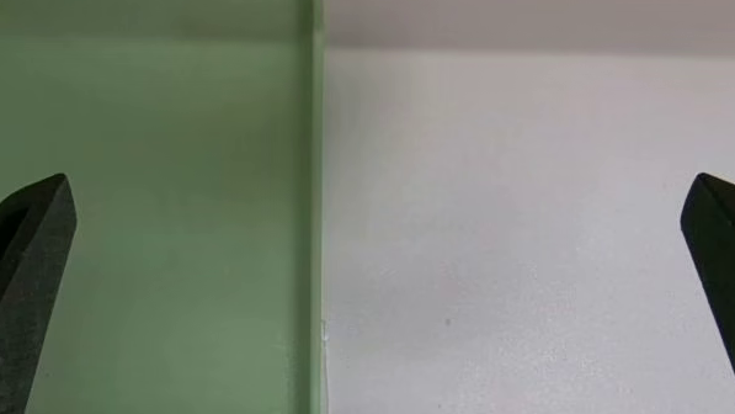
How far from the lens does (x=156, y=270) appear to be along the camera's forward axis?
0.242 meters

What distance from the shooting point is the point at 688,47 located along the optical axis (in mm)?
276

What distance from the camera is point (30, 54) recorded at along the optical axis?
0.240 m

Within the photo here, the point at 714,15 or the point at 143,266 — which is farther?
the point at 714,15

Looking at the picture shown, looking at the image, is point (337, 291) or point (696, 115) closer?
point (337, 291)

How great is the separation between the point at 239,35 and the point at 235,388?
110 mm

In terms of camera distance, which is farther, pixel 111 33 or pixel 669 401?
pixel 669 401

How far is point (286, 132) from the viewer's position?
9.86 inches

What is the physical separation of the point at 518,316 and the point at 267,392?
84 millimetres

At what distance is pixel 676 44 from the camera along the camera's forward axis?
275mm

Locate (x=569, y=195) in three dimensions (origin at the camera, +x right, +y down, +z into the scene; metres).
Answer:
(0.065, -0.004, 0.266)

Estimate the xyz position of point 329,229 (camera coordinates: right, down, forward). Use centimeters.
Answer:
(-1.3, 0.7, 25.4)

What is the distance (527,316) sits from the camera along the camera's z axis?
261mm

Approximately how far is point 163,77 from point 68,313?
79 mm

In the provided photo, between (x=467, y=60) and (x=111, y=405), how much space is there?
0.157 meters

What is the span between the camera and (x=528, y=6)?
0.269m

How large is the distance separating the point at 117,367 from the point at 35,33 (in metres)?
0.106

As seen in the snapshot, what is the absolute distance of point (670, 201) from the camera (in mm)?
271

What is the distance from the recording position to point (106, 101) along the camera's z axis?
0.243m

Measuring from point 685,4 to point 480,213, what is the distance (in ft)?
0.326

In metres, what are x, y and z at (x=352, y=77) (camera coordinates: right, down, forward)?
(-0.005, -0.041, 0.259)
